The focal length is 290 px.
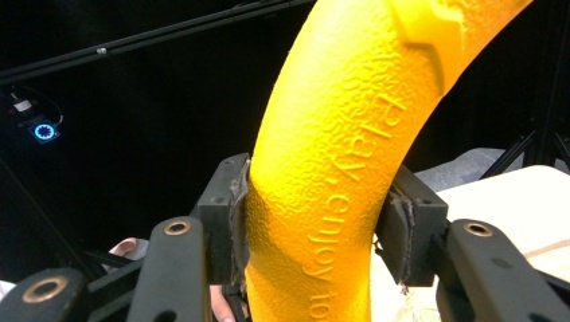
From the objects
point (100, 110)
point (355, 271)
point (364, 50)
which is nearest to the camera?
point (364, 50)

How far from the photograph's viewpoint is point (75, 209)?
124.7 centimetres

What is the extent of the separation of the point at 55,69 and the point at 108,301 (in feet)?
3.758

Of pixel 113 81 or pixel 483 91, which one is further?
pixel 483 91

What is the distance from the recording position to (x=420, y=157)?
1.308m

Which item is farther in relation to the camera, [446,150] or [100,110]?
[446,150]

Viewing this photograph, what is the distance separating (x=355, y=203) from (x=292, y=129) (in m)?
0.025

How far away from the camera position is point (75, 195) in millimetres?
1216

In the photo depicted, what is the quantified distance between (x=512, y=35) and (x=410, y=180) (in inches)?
54.52

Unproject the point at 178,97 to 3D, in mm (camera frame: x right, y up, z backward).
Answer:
(-383, 229, -1050)

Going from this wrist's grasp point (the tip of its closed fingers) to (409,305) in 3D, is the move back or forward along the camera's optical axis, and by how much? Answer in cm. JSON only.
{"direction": "forward", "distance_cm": 26.3}

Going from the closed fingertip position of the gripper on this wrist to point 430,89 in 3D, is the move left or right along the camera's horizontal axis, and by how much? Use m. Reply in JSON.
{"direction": "right", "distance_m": 0.025}

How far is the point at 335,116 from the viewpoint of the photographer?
0.067 meters

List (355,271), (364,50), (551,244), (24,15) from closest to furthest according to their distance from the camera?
(364,50), (355,271), (551,244), (24,15)

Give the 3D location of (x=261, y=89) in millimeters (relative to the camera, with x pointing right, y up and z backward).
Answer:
(-86, 266, -1087)

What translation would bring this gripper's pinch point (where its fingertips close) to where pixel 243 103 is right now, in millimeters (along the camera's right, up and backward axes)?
(-161, 220, -987)

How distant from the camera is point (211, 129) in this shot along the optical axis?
1.126 meters

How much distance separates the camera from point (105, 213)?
1.274m

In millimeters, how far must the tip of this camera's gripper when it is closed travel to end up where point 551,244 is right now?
484

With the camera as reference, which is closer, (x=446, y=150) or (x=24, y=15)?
(x=24, y=15)

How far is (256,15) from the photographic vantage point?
902mm

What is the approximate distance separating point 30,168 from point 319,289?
1.406m

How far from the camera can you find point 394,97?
0.065 meters

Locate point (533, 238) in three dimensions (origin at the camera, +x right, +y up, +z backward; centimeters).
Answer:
(36.4, -11.4, -42.5)

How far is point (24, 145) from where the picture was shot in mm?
1084

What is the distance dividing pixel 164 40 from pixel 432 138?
1.121 m

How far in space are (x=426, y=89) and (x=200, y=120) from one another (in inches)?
43.43
